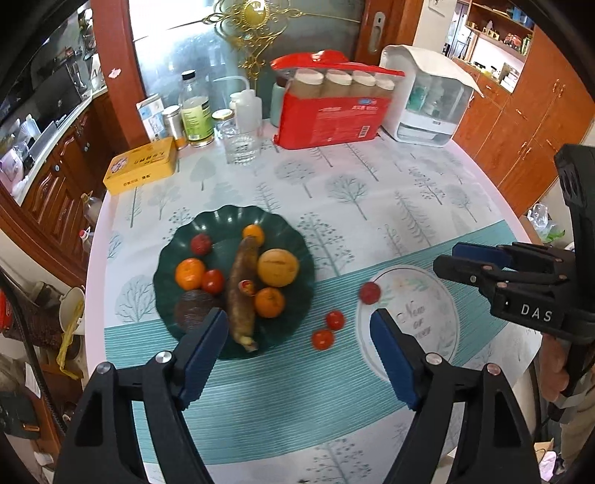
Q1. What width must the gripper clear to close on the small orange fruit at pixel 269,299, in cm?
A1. 4.0 cm

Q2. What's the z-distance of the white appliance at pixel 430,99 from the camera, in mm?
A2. 445 mm

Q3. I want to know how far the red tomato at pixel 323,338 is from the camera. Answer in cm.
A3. 27.9 cm

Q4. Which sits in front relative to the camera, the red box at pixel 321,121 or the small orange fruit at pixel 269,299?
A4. The small orange fruit

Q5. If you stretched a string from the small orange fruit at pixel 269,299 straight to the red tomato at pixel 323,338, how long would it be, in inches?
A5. 3.4 in

